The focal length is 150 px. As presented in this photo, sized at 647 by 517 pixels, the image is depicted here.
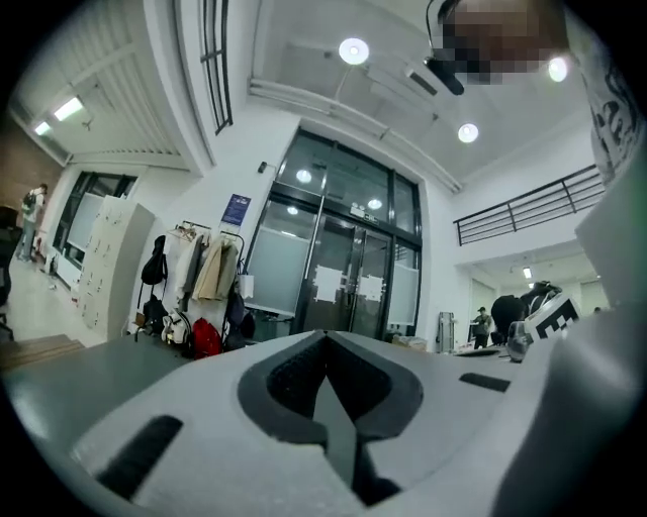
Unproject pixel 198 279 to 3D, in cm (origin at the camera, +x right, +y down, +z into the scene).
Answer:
(-123.7, 22.9, 125.7)

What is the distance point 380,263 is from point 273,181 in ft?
8.411

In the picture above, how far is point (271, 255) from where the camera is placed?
7.754 feet

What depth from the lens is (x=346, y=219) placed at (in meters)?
2.891

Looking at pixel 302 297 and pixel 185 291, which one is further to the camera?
pixel 302 297

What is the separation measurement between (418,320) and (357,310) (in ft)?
5.347

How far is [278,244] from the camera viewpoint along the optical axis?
2.430 meters

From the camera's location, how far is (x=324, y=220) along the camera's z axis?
2.740 metres

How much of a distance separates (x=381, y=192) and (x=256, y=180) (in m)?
2.828

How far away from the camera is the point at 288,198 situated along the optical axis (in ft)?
8.473

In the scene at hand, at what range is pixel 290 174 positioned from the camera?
2.722 metres

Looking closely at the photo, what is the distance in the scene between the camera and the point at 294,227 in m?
2.578

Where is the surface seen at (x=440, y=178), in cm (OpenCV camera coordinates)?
(348.5, -234.3, 362.7)

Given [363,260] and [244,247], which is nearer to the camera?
[244,247]

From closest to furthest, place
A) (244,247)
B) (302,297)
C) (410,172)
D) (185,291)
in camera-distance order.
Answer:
1. (185,291)
2. (244,247)
3. (302,297)
4. (410,172)

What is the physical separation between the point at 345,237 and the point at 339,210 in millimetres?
531

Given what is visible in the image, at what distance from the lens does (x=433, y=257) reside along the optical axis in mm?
3132

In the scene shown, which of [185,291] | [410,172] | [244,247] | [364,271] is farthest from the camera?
[410,172]

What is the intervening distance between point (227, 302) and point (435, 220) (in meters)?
4.659

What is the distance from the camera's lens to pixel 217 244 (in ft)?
4.850

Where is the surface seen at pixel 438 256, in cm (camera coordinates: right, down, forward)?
(277.5, 1.9, 320.5)

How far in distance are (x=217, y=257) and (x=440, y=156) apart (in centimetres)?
534.4
